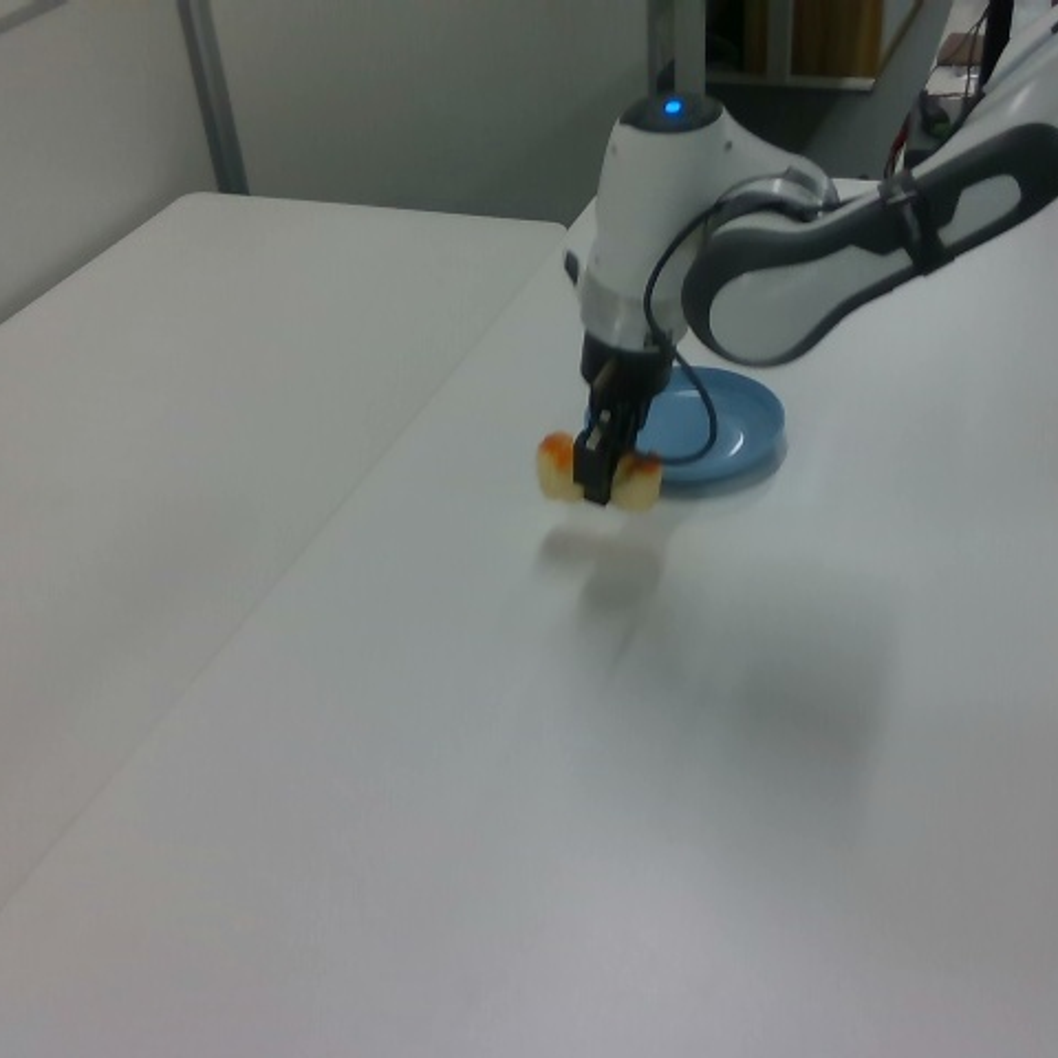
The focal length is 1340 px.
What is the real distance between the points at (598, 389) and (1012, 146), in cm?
37.3
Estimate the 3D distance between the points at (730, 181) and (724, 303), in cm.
11.4
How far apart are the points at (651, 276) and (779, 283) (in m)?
0.14
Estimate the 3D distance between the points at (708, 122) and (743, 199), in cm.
5.8
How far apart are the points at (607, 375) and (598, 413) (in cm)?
3.8
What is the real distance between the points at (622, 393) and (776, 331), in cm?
20.0
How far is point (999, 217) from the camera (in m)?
0.84
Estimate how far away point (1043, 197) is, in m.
0.83
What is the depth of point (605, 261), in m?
1.00
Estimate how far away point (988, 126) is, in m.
0.83
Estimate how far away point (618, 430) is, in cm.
110.6
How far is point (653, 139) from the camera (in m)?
0.92
